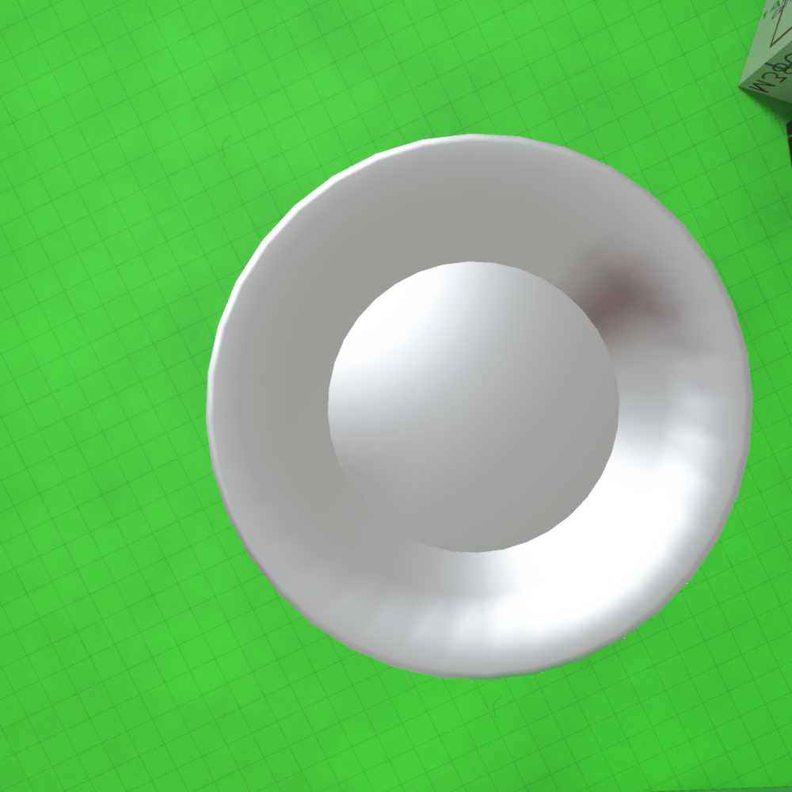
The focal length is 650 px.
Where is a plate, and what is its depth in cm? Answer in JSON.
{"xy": [479, 406], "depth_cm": 26.8}
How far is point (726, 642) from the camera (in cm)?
27.5
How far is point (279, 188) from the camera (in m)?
0.269
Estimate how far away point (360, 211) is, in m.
0.253
